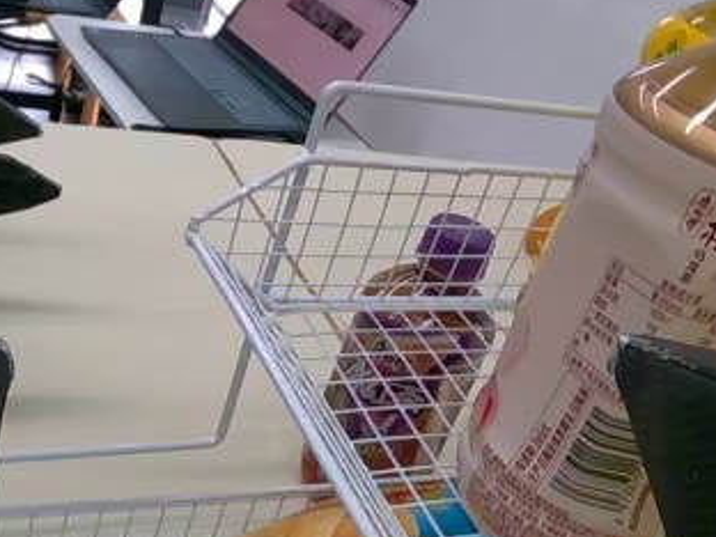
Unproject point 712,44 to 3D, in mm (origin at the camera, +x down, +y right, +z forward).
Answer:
(-46, 73, 197)

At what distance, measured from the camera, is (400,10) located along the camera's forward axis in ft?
4.039

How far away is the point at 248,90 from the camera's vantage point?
1226mm

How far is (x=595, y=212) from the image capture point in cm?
20.1

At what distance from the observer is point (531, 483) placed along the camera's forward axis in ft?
0.720

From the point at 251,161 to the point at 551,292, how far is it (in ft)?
2.033

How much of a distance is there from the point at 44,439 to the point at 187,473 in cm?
7.4

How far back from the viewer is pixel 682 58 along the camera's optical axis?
0.652ft

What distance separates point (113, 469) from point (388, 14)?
0.927m

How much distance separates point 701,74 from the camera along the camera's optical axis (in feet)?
0.627

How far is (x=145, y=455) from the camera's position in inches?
17.73

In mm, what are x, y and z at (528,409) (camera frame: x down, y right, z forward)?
(34, 40, 218)

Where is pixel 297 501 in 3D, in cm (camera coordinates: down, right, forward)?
(11.7, -3.1, 44.6)

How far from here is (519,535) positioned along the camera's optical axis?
0.225 m

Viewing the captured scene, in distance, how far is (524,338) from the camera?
0.723ft

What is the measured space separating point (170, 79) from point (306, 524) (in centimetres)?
93.6

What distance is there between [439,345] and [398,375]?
0.89 inches
